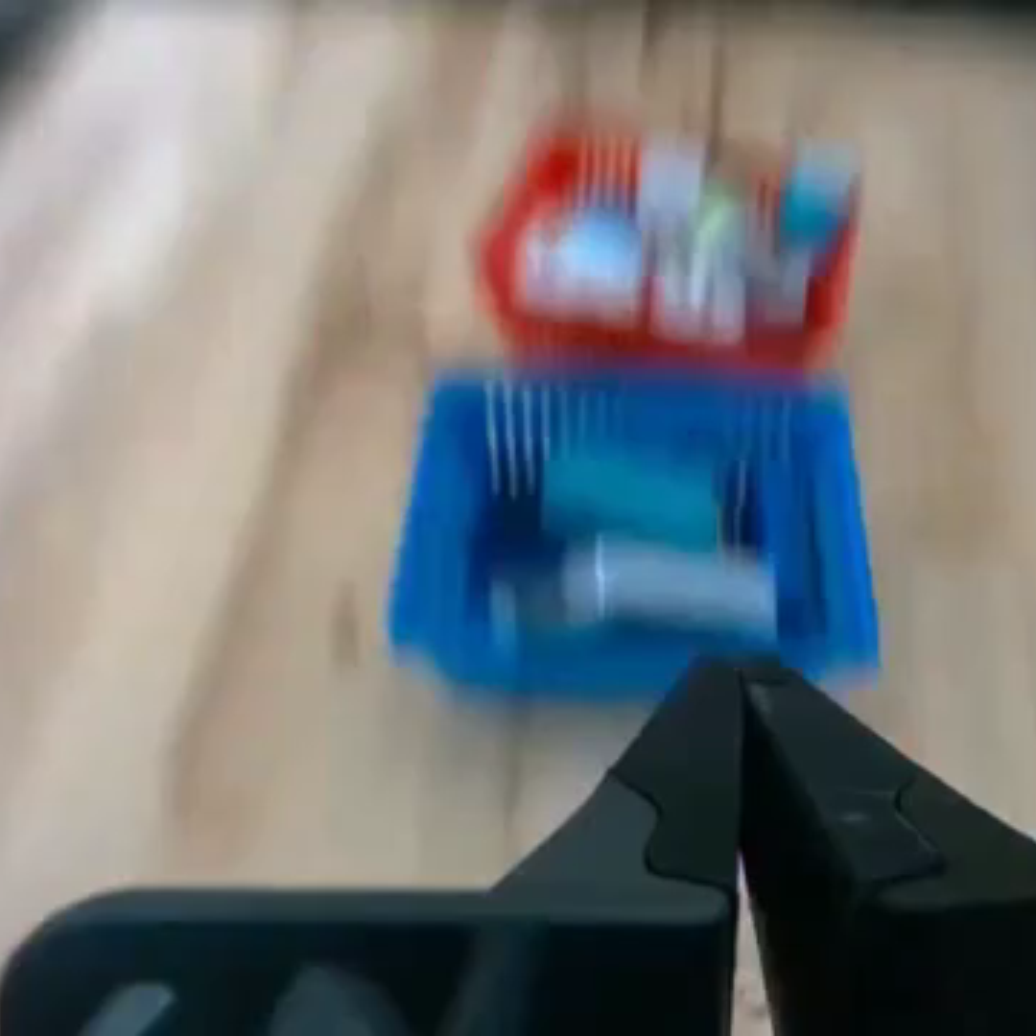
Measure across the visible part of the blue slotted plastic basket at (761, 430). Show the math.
True size: about 15.5 cm
Edges: (404, 533), (864, 533)
Apparent size = 864 - 404 = 460 px
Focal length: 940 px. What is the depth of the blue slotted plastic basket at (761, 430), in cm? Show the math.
Depth = focal length * true size / apparent size = 940 * 15.5 / 460 = 31.7 cm
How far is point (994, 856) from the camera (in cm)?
6.1
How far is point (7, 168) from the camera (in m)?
0.511
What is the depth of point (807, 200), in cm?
42.4
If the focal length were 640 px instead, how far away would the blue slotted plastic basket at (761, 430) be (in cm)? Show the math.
Depth = focal length * true size / apparent size = 640 * 15.5 / 460 = 21.6 cm
